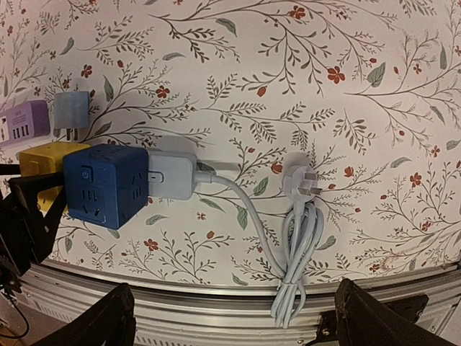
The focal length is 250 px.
left or right: which way does the plug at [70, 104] go to reach the white adapter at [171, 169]?
right
To head to the plug, should the white adapter move down or up in the image?
up
Relative position in the image: is the yellow cube socket right or left of the white adapter?
left
If the purple power strip were picked up and set down at the white adapter, which way would it have moved across the image: left or right?
right
Which way does the yellow cube socket have to go in the picture to reach the plug? Up or down?
up
